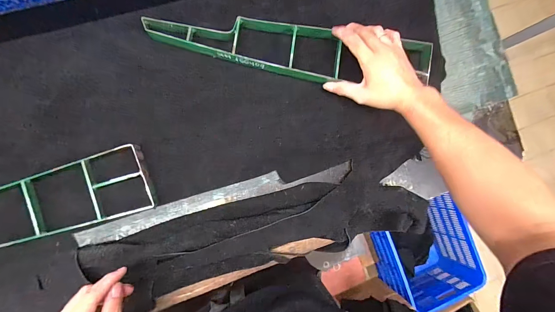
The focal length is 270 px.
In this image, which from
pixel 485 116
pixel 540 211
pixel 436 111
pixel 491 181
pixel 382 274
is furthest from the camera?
pixel 382 274

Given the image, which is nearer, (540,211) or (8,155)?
(540,211)

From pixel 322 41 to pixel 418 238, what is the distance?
1503 millimetres

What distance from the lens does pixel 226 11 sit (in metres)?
0.457

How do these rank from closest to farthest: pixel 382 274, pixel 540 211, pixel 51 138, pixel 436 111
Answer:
1. pixel 540 211
2. pixel 436 111
3. pixel 51 138
4. pixel 382 274

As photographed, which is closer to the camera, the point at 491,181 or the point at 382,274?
the point at 491,181

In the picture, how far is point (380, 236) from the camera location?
1328 millimetres

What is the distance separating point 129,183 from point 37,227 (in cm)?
13.8

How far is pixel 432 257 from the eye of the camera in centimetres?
153.8

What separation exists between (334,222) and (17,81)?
53.4cm

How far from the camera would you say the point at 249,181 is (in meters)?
0.465

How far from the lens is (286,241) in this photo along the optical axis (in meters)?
0.451

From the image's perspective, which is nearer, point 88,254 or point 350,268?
point 88,254

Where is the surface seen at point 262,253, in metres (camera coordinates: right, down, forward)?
(-0.025, 0.163, 0.450)

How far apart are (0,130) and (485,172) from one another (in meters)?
0.666

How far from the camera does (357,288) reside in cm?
147.5

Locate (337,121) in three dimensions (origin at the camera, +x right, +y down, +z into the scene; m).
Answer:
(0.109, -0.061, 0.484)

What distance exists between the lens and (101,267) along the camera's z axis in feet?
1.381

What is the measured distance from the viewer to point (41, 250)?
40.4 centimetres

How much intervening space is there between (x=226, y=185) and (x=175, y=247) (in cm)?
12.6

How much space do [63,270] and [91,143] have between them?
19.9 centimetres

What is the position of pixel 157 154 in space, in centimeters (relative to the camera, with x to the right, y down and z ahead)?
(-20.3, -0.2, 45.2)

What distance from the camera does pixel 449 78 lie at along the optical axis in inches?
20.35
